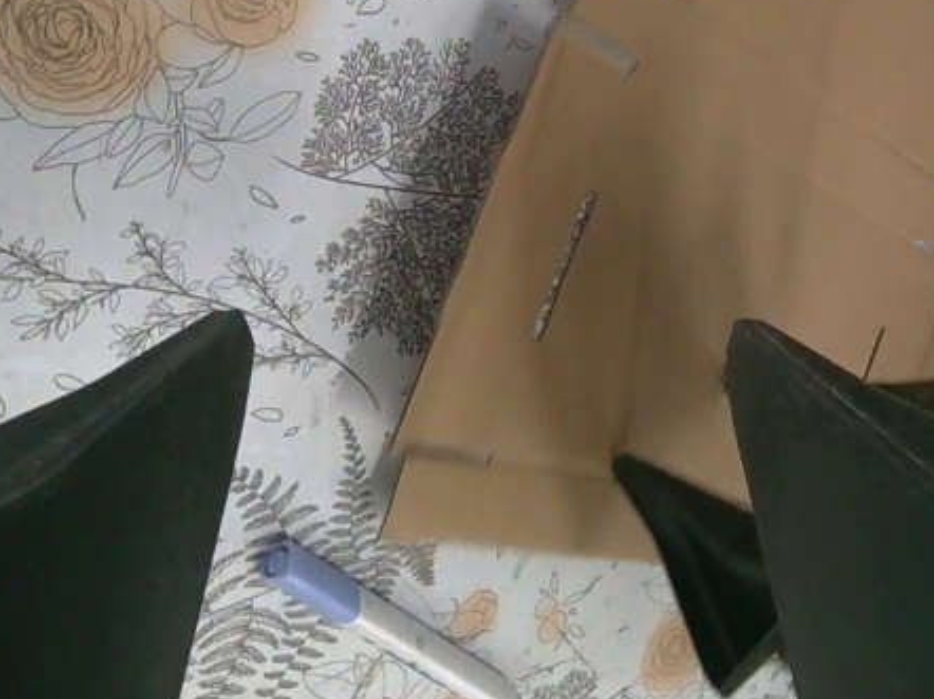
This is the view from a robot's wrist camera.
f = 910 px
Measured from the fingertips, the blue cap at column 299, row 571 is 13.8 centimetres away.
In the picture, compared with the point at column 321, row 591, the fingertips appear higher.
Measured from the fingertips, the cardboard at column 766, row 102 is 21.7 centimetres away.
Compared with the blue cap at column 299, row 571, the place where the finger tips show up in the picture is higher.
